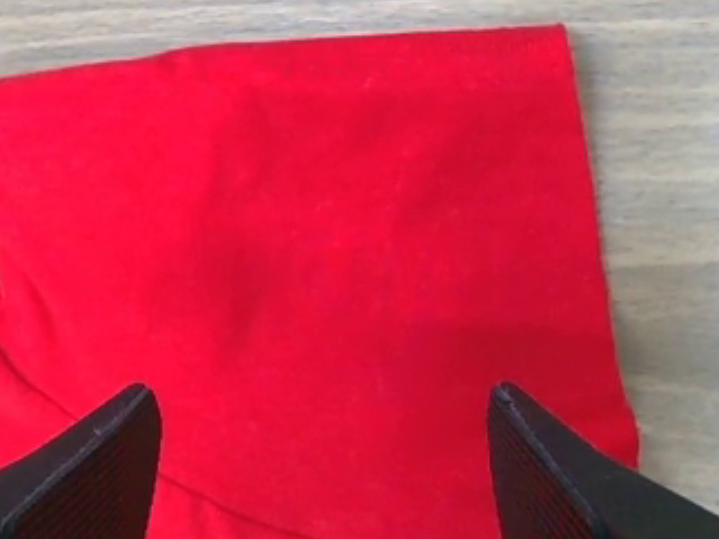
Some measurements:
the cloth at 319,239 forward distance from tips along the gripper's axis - 0.071 meters.
